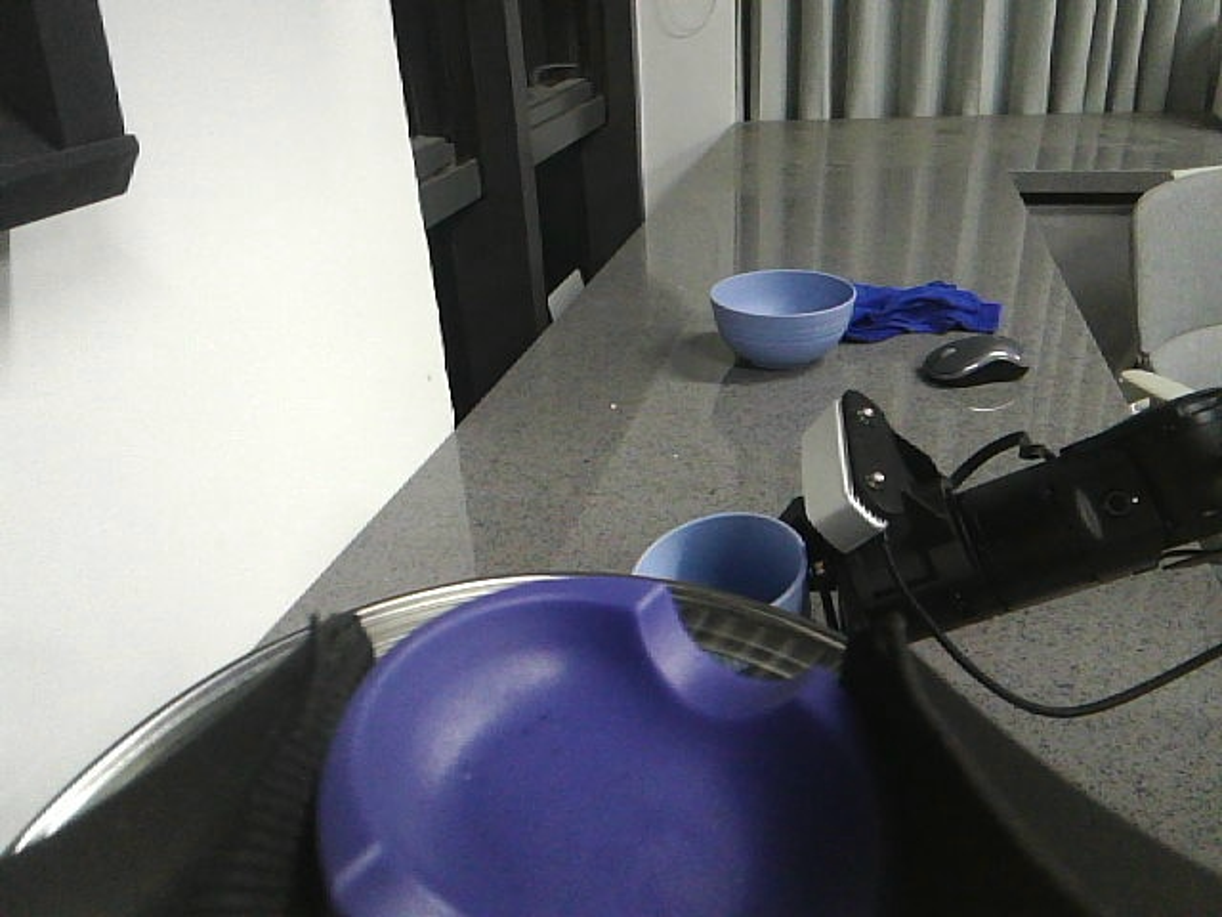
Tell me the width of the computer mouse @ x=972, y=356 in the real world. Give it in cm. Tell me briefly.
Best guess: 4.8 centimeters.
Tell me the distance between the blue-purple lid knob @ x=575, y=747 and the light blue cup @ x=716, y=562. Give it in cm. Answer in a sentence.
It's about 39.8 centimeters.
